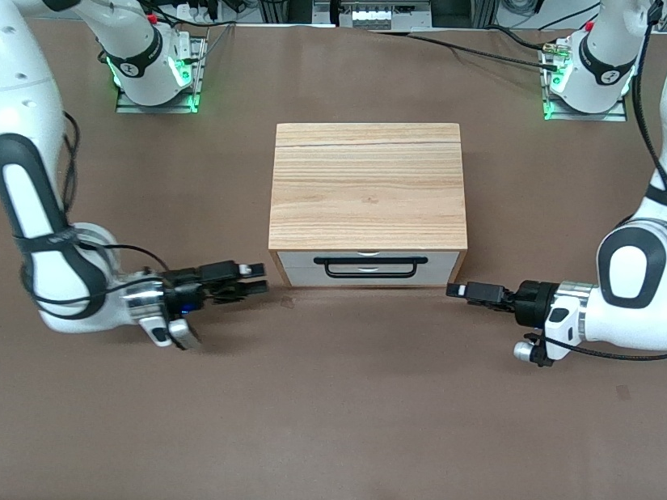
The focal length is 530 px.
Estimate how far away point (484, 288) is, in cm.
81.4
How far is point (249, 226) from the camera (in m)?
1.169
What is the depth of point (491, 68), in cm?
130.6
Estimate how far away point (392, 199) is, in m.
0.945
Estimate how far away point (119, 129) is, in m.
1.249
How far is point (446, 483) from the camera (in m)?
0.996
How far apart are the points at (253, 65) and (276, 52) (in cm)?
6.5
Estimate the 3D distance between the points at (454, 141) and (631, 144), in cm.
51.4
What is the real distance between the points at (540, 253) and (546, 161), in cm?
23.4
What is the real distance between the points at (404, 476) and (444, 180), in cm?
55.7
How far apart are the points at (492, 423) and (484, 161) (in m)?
0.592
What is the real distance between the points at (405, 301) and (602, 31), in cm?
67.9
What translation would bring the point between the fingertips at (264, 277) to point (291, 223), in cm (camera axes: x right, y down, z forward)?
4.6, -9.4, 0.3
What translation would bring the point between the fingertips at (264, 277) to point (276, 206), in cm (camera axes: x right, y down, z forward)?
1.7, -12.6, 1.5
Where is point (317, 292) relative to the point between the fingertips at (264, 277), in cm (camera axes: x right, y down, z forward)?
7.5, 2.7, 19.1
